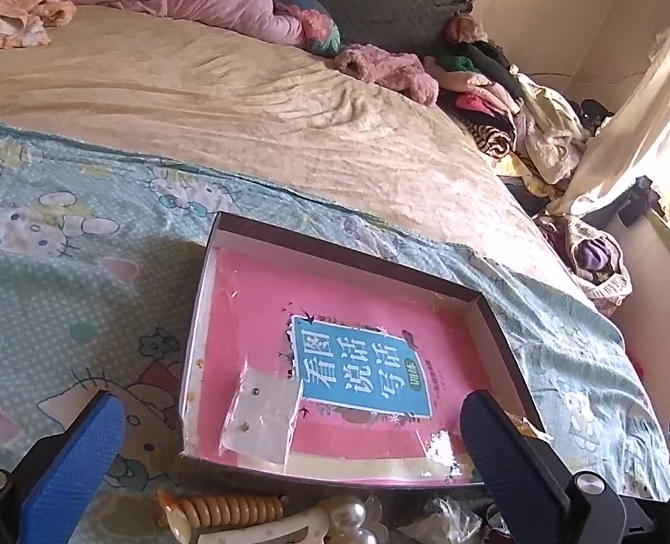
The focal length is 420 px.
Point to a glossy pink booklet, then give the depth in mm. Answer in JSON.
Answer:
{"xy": [358, 338], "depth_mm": 351}

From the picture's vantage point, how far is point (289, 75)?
3.232 ft

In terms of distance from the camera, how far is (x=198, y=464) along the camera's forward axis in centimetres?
18.1

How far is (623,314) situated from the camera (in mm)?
1604

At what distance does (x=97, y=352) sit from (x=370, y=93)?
3.907 feet

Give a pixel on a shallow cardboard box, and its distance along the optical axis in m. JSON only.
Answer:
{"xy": [223, 238], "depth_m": 0.355}

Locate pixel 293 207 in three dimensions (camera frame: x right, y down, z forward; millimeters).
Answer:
(-47, -74, 473)

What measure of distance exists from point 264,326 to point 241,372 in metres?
0.053

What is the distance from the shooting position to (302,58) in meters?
1.256

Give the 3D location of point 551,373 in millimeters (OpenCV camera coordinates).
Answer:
(276, 124, 462)

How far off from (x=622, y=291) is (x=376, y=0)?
5.535 feet

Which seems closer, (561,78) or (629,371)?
(629,371)

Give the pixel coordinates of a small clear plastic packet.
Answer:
(260, 426)

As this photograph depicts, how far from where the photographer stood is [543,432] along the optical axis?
316mm

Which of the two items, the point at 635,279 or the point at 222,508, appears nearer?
the point at 222,508

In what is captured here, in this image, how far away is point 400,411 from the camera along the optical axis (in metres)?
0.313

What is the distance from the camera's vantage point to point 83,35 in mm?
701

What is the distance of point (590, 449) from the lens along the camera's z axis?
382mm

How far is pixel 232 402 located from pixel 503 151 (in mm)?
1713

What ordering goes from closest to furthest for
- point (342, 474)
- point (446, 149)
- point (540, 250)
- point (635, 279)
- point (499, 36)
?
point (342, 474), point (540, 250), point (446, 149), point (635, 279), point (499, 36)
